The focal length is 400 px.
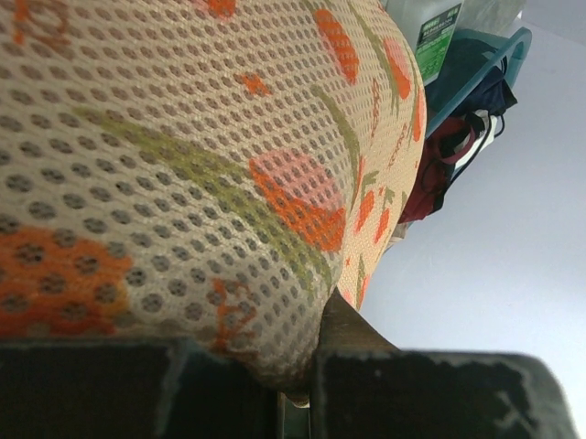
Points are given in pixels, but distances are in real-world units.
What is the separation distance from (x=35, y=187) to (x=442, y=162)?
1.689 feet

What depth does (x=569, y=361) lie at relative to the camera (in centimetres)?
59.2

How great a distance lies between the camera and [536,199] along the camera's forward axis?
0.651m

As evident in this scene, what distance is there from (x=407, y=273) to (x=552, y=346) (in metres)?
0.259

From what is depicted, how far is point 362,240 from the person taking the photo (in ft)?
0.568

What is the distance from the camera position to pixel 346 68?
12.1 centimetres

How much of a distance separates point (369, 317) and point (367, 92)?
0.665 metres

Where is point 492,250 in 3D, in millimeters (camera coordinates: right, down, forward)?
(350, 54, 669)

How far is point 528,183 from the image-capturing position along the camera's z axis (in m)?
0.661

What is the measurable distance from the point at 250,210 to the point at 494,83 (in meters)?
0.531

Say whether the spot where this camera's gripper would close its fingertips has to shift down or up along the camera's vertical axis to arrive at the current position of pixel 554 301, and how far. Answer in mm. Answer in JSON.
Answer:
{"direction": "down", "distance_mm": 116}

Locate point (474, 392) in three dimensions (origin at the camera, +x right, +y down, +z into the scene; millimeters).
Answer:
(15, 14, 30)

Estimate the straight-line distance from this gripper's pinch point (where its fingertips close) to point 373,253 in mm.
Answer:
62

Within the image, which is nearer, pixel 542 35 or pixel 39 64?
pixel 39 64

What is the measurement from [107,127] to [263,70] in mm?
40

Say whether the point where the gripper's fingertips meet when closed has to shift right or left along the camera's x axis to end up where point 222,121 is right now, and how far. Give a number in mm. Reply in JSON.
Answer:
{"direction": "left", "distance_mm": 18}

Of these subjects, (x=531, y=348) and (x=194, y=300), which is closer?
(x=194, y=300)

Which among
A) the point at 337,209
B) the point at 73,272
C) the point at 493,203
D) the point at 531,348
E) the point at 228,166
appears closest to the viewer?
the point at 73,272

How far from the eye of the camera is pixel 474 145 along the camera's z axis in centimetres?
51.0

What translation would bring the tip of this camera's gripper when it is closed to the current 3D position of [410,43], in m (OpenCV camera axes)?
(0.113, -0.193, 0.234)

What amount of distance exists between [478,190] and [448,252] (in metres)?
0.126

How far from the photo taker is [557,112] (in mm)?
660

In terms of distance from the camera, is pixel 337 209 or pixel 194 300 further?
pixel 337 209

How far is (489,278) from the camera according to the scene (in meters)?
0.663

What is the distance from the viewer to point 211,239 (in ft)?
0.220

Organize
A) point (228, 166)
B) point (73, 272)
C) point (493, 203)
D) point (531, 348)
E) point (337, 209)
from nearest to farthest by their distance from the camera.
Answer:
point (73, 272) → point (228, 166) → point (337, 209) → point (531, 348) → point (493, 203)

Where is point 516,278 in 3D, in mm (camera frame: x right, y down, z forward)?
(382, 100, 645)
